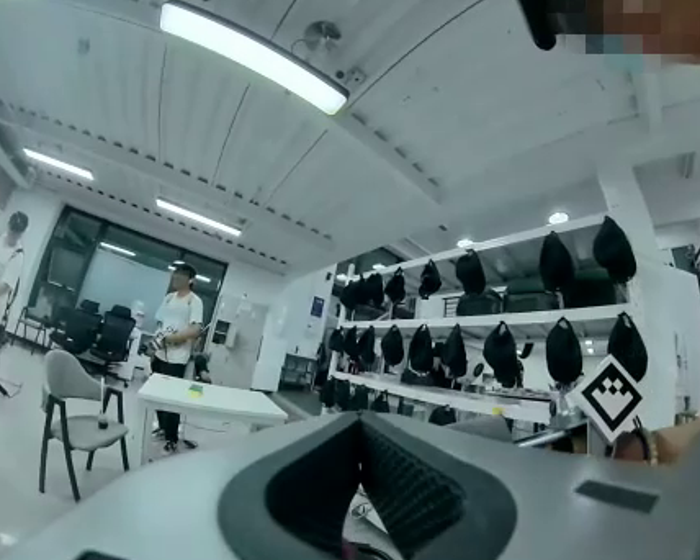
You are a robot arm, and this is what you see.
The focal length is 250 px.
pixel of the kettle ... not in the image
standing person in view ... yep
